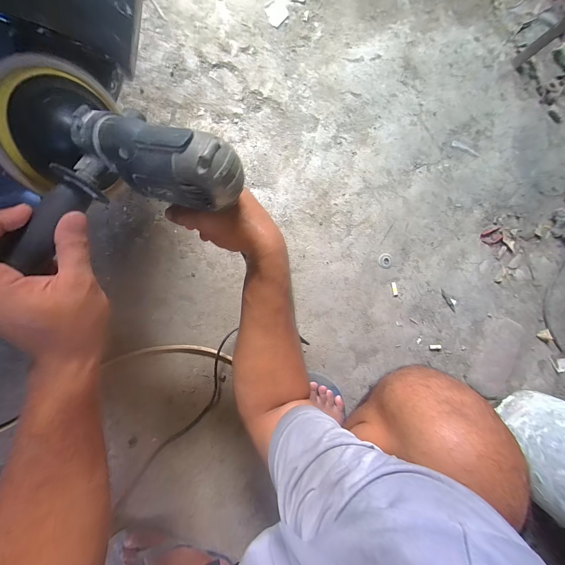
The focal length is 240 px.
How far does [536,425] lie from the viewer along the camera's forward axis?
0.507 m

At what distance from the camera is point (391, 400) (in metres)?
0.256

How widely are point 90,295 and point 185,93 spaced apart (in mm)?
573

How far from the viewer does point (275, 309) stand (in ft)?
0.999

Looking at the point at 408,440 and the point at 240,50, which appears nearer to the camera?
the point at 408,440

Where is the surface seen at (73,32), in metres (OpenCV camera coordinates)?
(-0.215, -0.257, 0.251)

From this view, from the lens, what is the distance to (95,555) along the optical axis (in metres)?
0.224

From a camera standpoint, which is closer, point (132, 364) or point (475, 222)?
point (132, 364)

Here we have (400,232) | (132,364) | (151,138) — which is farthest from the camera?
(400,232)

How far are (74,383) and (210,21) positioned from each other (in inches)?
30.69

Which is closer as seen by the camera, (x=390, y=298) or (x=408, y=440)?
(x=408, y=440)

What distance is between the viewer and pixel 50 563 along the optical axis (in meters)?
0.198

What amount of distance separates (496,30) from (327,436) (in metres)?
1.046

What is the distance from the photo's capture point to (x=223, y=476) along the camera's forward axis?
0.571 metres

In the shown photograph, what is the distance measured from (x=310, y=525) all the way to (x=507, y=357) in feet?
2.189

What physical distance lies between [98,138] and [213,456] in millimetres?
646

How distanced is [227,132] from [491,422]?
68.3 cm

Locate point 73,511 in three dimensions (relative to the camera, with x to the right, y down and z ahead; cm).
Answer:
(-18.4, 20.2, 21.5)

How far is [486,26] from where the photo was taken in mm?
638

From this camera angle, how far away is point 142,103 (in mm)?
562

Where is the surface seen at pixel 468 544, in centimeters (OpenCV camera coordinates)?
(10.9, 15.3, 14.3)

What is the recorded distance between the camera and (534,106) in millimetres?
652

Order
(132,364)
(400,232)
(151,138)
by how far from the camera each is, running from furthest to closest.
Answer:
(400,232) > (132,364) > (151,138)
